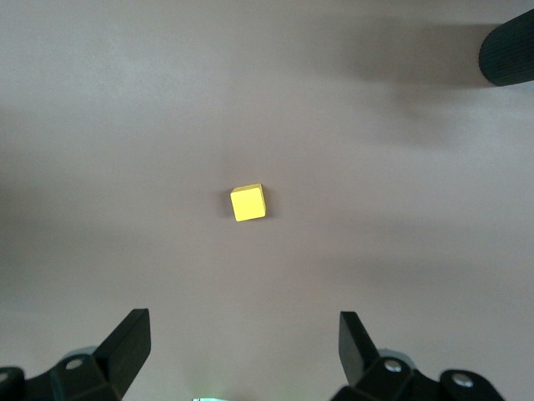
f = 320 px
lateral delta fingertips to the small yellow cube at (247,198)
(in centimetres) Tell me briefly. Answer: Looks like 2.1 cm left.
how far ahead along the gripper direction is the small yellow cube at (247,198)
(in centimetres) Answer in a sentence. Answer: I'd say 36.6 cm.
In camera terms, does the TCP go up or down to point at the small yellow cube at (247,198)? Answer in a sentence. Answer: Go up to aim at the small yellow cube at (247,198).
